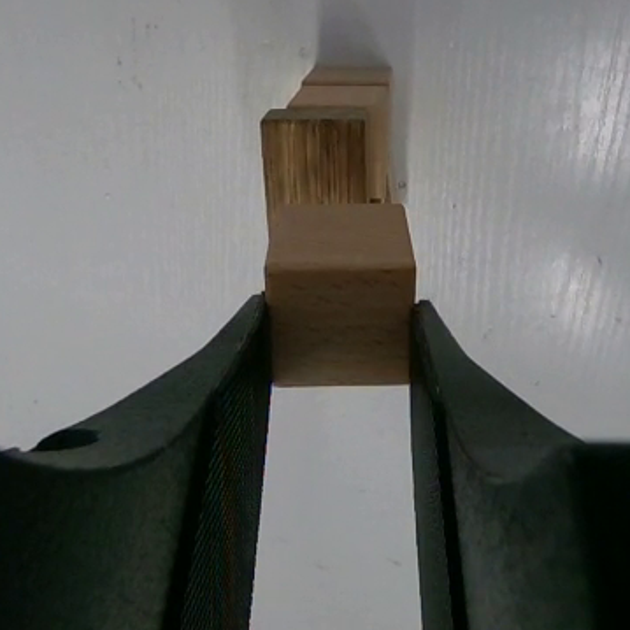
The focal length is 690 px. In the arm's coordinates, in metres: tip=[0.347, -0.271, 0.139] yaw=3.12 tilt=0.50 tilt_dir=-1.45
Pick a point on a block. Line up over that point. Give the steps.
Block: at (341, 267)
Spot straight below the gripper: (343, 310)
Offset right in the picture ≈ 0.002 m
Offset up in the picture ≈ 0.015 m
Picture right, in the arm's axes = (cos(yaw), sin(yaw)) = (cos(3.12), sin(3.12)) = (-1.000, 0.022)
Picture up, in the arm's axes = (-sin(yaw), cos(yaw)) = (-0.022, -1.000)
Move = offset right * picture right + offset up * picture up = 0.002 * (-1.000, 0.022) + 0.015 * (-0.022, -1.000) = (-0.002, -0.015) m
New position = tip + move = (0.347, -0.271) + (-0.002, -0.015) = (0.345, -0.286) m
Distance to move = sqrt((-0.002)^2 + (-0.015)^2) = 0.015 m
Lined up to begin with (within 0.02 m)? 0.015 < 0.02, so yes
